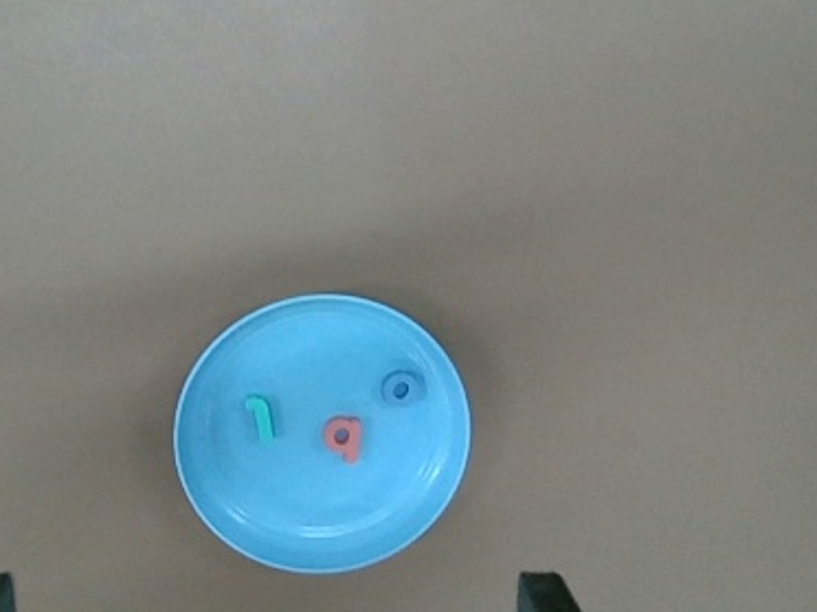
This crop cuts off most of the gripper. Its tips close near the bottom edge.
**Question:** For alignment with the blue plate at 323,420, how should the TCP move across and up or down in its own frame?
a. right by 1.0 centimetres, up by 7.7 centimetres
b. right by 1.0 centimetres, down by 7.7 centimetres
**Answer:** b.

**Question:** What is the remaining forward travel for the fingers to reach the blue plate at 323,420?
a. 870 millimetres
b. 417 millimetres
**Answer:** b.

